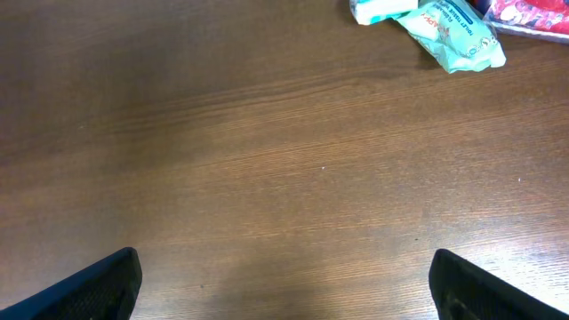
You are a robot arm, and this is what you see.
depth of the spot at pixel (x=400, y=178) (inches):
14.0
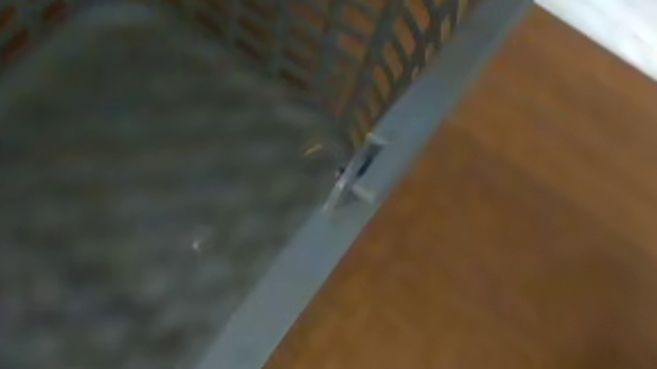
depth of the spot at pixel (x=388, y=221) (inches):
21.0
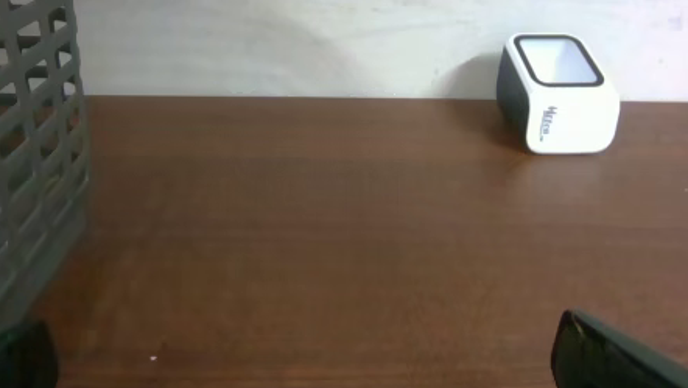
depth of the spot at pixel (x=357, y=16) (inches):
22.6
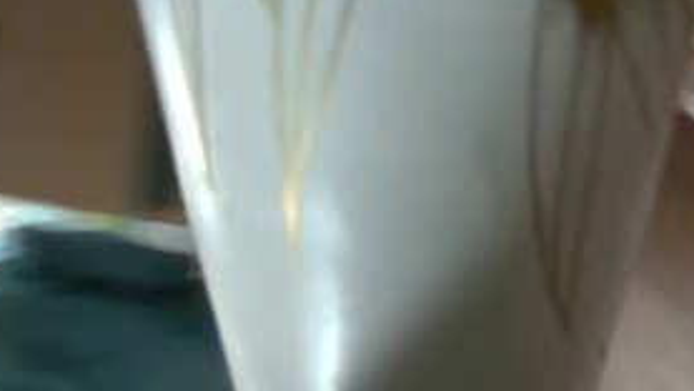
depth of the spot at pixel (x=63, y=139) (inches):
40.3
